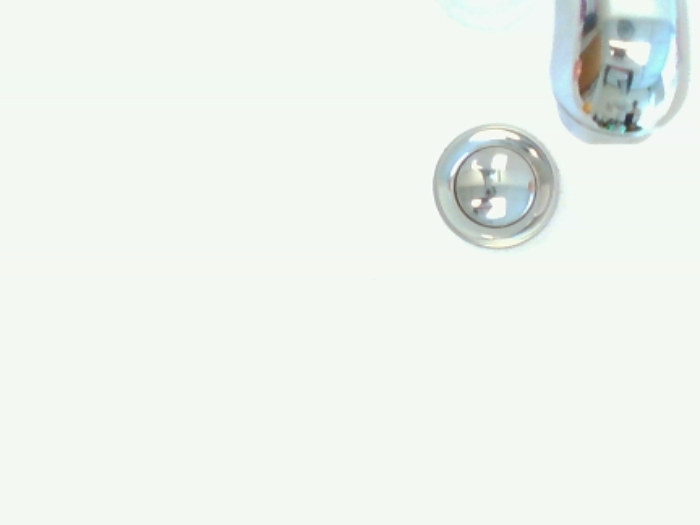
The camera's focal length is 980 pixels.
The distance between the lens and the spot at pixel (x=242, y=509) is 46.1 centimetres.
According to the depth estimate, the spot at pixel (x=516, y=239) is 45.9 centimetres from the camera.
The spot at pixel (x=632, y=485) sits 45.6 centimetres from the camera.
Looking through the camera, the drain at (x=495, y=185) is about 45.8 centimetres away.
